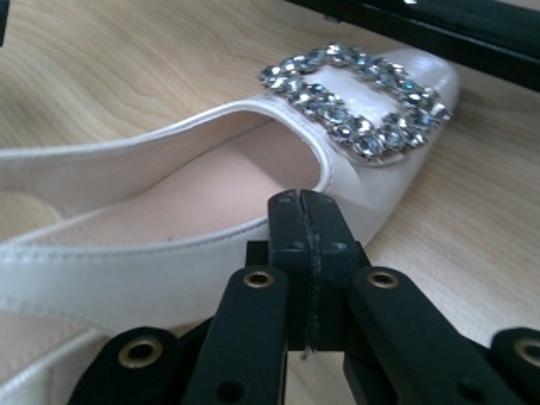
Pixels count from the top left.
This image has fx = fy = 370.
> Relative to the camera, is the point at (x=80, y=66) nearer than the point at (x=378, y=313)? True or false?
False
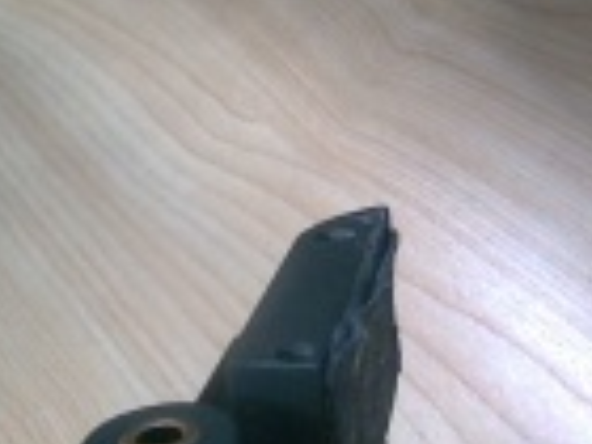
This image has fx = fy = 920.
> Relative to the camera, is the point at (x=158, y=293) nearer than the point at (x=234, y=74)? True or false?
True
